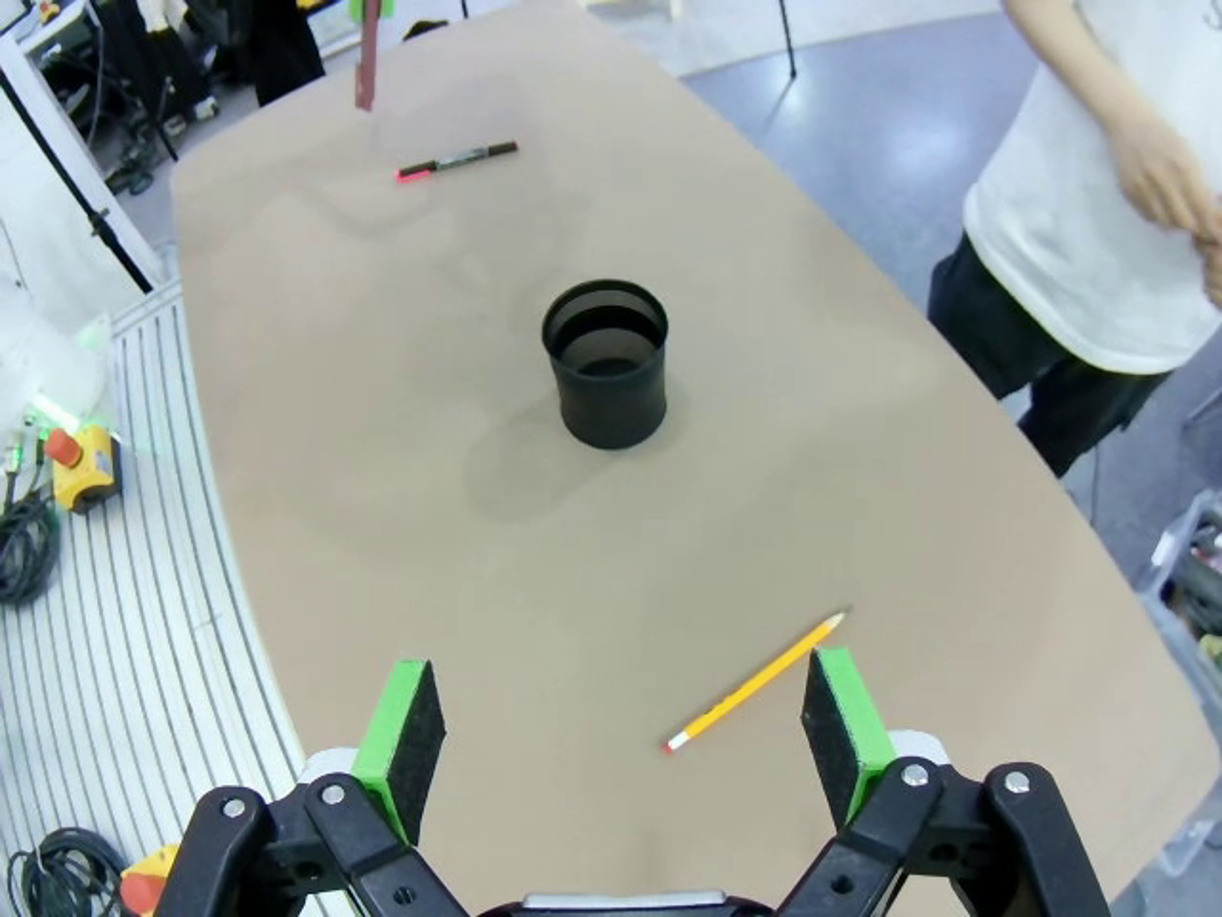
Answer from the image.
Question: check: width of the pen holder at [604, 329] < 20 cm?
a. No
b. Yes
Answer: b

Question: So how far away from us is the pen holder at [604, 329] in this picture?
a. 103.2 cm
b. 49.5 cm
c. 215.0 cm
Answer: b

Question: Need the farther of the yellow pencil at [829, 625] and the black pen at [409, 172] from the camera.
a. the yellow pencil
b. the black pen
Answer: b

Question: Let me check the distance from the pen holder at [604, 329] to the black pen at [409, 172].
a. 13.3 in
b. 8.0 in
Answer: a

